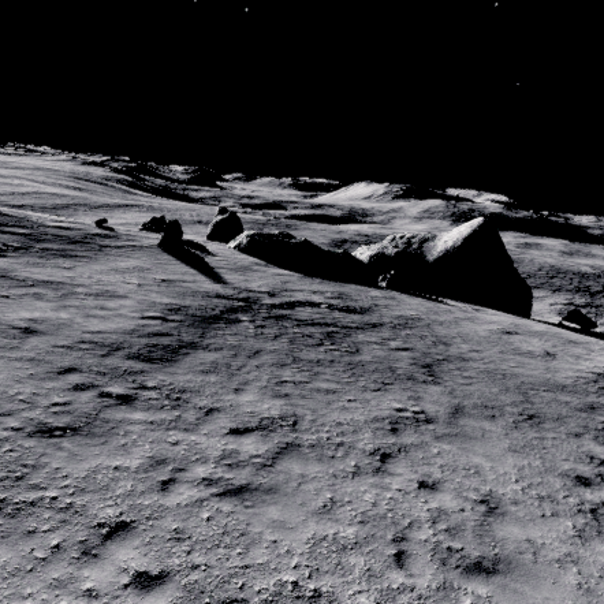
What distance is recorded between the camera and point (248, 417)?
413 inches

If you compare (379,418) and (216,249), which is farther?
(216,249)

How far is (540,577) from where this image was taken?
7.52 meters

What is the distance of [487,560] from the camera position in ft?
25.0

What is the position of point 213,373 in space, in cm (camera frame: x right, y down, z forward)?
(-259, 208, 1239)

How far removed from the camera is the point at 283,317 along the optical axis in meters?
18.2

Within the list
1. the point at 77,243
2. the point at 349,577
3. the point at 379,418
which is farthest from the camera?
the point at 77,243

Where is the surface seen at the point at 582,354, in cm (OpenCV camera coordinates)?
(1210, 232, 2068)

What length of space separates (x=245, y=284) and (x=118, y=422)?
13.2m

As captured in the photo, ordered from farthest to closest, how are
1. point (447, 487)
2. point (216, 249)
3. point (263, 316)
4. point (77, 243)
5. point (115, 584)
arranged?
1. point (216, 249)
2. point (77, 243)
3. point (263, 316)
4. point (447, 487)
5. point (115, 584)

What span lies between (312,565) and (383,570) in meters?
1.12

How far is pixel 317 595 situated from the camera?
6.26 m

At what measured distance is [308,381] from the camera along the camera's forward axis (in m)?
13.0

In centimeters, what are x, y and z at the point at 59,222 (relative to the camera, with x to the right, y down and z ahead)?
(-1721, -563, 2915)

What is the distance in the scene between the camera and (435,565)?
7278 mm

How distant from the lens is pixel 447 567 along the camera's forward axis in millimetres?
7280

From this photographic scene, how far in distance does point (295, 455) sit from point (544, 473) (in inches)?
227

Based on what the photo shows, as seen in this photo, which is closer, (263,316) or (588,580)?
(588,580)

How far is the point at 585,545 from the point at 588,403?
783 cm

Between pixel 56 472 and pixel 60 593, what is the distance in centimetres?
254

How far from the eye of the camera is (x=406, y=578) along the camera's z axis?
6.89m

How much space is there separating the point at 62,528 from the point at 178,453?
103 inches

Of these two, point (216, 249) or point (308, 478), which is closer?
point (308, 478)
